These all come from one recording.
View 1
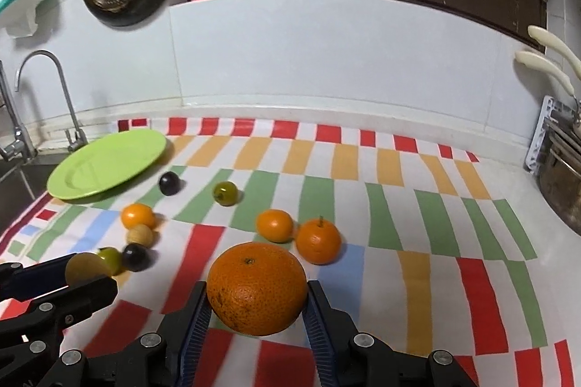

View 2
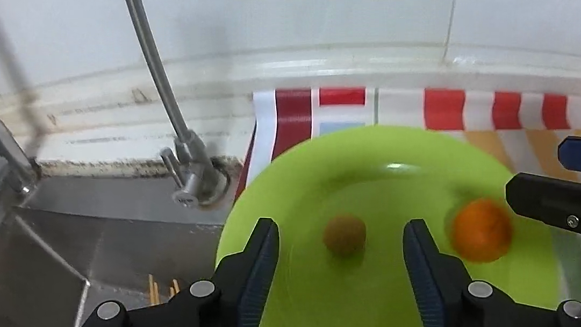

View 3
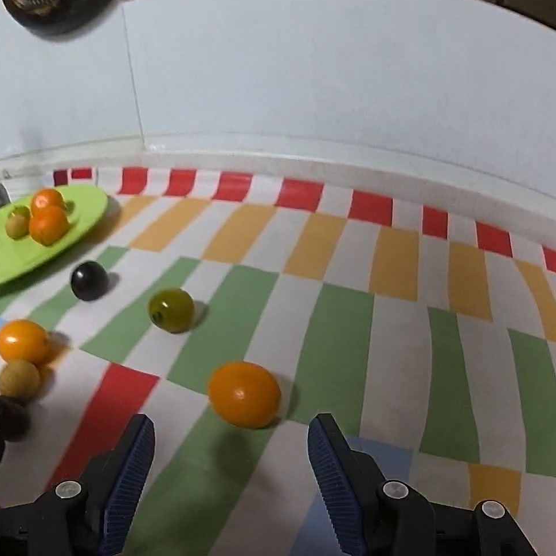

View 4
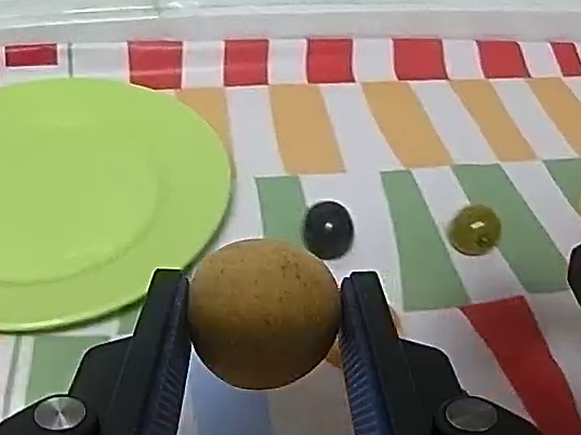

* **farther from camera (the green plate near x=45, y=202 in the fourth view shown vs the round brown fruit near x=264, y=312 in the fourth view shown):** The green plate
